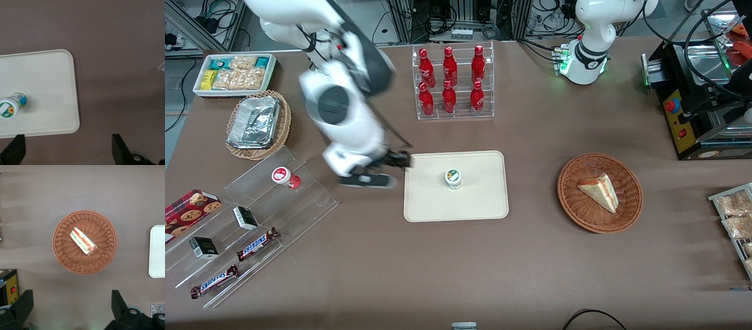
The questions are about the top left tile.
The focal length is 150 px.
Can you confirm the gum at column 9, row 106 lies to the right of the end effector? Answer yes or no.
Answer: no
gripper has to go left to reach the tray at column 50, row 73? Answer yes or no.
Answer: yes
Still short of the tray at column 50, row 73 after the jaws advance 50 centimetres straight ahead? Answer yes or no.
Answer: no
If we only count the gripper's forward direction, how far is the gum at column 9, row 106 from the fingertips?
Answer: 23.1 centimetres
